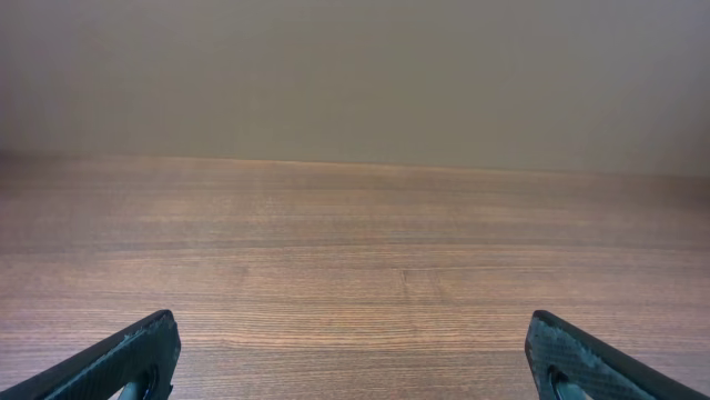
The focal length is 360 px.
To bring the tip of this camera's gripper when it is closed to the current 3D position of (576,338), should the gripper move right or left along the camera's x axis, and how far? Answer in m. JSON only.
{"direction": "right", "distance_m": 0.048}

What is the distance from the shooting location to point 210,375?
0.267m

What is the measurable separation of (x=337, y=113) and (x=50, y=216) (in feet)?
1.328

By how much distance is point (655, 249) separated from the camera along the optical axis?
0.456 meters

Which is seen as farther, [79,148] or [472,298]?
[79,148]

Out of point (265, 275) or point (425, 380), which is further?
point (265, 275)

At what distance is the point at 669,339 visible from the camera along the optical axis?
12.87 inches

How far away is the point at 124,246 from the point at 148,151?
257mm

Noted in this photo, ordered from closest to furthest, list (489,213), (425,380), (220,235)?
(425,380)
(220,235)
(489,213)

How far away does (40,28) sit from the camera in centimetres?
49.2

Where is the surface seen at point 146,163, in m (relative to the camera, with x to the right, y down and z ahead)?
(-0.334, -0.060, 0.573)

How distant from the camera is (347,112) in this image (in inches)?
22.86

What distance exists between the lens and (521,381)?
27.9 cm

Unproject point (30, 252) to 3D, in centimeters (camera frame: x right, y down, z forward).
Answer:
(-33.9, 5.4, 37.2)

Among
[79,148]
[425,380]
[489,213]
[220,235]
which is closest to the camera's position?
[425,380]

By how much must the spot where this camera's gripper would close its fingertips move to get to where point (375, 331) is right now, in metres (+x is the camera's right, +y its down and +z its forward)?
(0.019, 0.080, 0.218)

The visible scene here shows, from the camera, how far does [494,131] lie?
24.11 inches

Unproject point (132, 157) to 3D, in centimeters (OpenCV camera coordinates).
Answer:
(-36.8, -7.3, 59.1)

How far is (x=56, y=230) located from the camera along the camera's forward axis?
16.01 inches

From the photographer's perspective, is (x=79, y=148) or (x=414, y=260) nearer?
(x=414, y=260)

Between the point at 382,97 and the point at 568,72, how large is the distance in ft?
0.983

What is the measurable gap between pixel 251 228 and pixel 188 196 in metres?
0.124

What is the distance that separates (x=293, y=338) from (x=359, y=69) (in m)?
0.403

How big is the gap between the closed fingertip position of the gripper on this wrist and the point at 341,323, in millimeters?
236

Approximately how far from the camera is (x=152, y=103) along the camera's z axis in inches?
21.79

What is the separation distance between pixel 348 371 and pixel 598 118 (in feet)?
1.978

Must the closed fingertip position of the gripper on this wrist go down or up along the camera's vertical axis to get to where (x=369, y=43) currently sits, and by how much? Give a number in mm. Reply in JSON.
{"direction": "up", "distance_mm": 265}
